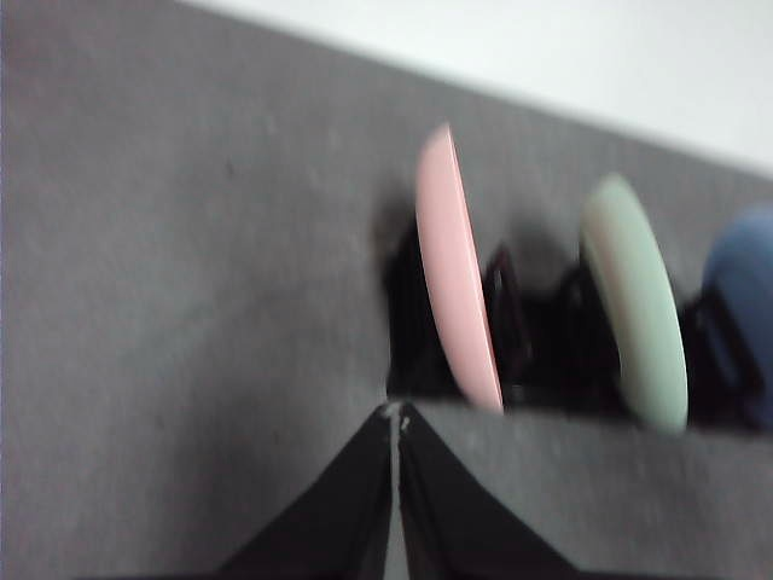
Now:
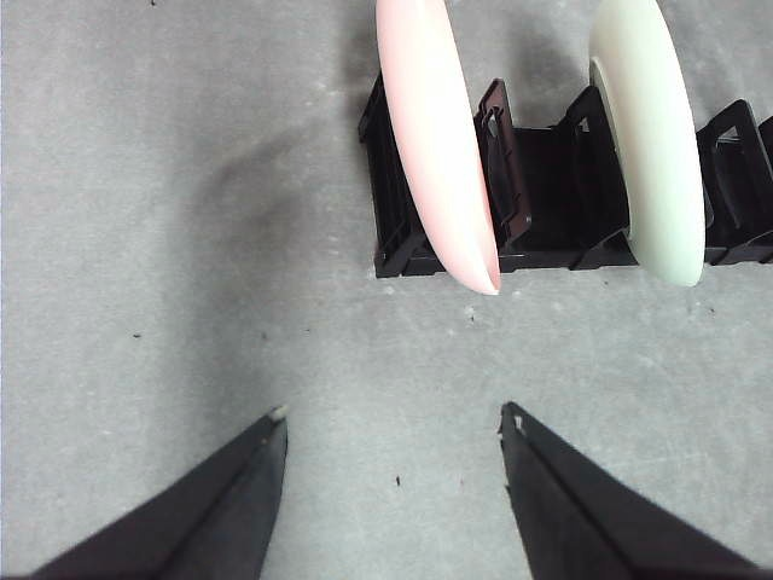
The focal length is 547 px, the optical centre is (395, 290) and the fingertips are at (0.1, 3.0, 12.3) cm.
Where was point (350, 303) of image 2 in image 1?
[361, 417]
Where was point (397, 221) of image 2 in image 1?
[412, 351]
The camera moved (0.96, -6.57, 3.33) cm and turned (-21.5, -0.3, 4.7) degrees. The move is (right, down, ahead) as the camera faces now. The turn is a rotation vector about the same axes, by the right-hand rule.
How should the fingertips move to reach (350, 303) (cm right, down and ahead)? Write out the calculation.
In image 1: (361, 417)
Lens distortion: small
With the camera's turn undone = (361, 417) rotated by (21.5, 0.3, -4.7) degrees = (366, 211)
Disparity in y = 211 − 303 = -92 px
Pixels from centre = 211 − 290 = -79 px
Depth = (focal length × move down − pixels from centre × move ahead) ÷ disparity = (547 × (-6.57) − (-79) × 3.33) ÷ (-92) = (-3593.79 − (-263.07)) ÷ (-92) = -3330.72 ÷ (-92) = 36.2 cm
Right of the camera = (x − centre x) × depth ÷ focal length = (350 − 395) × 36.2 ÷ 547 = -3.0 cm
Down from the camera = (y − centre y) × depth ÷ focal length = (303 − 290) × 36.2 ÷ 547 = 0.9 cm
From the fingertips = (right, down, depth) − fingertips = (-3.0, 0.9, 36.2) − (0.1, 3.0, 12.3) = (-3.1, -2.1, 23.9) cm
Between the fingers? no
